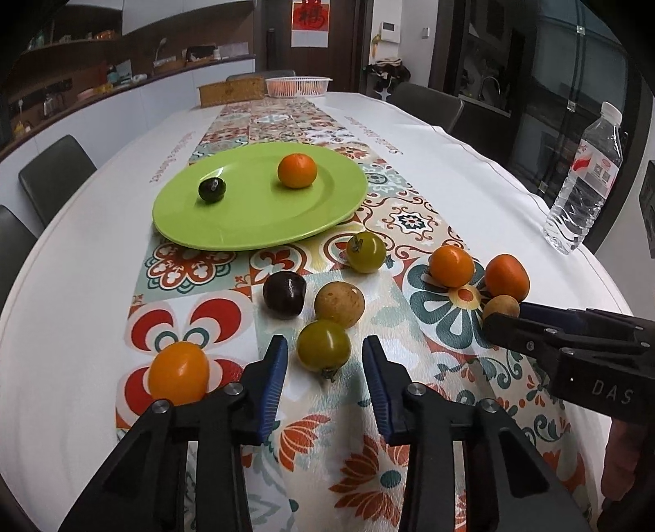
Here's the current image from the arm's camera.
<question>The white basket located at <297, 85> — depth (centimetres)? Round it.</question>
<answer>It's roughly 71 centimetres from the lens.</answer>
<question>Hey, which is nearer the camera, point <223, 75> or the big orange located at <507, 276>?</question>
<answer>Looks like the big orange located at <507, 276>.</answer>
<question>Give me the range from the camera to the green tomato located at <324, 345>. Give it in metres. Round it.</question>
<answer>I'd estimate 0.12 metres.</answer>
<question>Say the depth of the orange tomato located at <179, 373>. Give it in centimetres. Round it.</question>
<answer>10 centimetres.</answer>
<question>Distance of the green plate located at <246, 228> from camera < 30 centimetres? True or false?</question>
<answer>true</answer>
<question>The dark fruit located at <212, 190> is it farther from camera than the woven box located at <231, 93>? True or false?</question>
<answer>false</answer>
